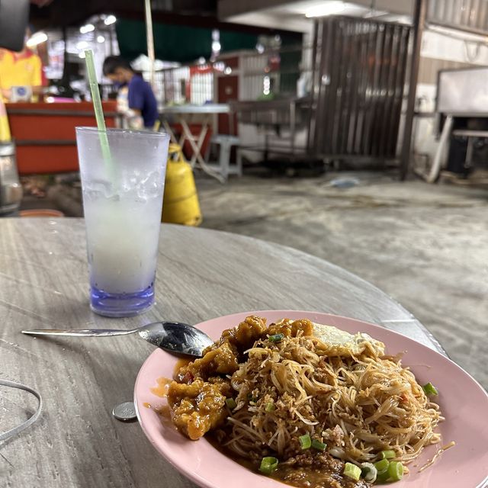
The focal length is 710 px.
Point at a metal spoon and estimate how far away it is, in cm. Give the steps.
Pixel: (150, 334)
Edges: (22, 331), (213, 341)
Size in the image = √((213 − 22)² + (341 − 331)²) = 191 px
Physical size ≈ 14.1 cm
Depth = focal length × physical size ÷ size in the image = 710 × 14.1 ÷ 191 = 52.4 cm
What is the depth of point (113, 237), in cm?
59.7
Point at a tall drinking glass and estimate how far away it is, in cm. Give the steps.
Pixel: (122, 216)
Edges: (122, 130), (122, 315)
Size in the image = 315 − 130 = 185 px
Physical size ≈ 15.4 cm
Depth = focal length × physical size ÷ size in the image = 710 × 15.4 ÷ 185 = 59.1 cm
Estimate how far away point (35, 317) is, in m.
0.588
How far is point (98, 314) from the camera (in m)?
0.600
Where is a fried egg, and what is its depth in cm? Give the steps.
Pixel: (345, 341)
Edges: (313, 334), (383, 350)
Size in the image = √((383 − 313)² + (350 − 334)²) = 72 px
Physical size ≈ 5.1 cm
Depth = focal length × physical size ÷ size in the image = 710 × 5.1 ÷ 72 = 50.3 cm
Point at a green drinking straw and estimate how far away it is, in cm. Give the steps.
Pixel: (97, 107)
Edges: (88, 49), (109, 165)
Size in the image = √((109 − 88)² + (165 − 49)²) = 118 px
Physical size ≈ 9.3 cm
Depth = focal length × physical size ÷ size in the image = 710 × 9.3 ÷ 118 = 56.0 cm
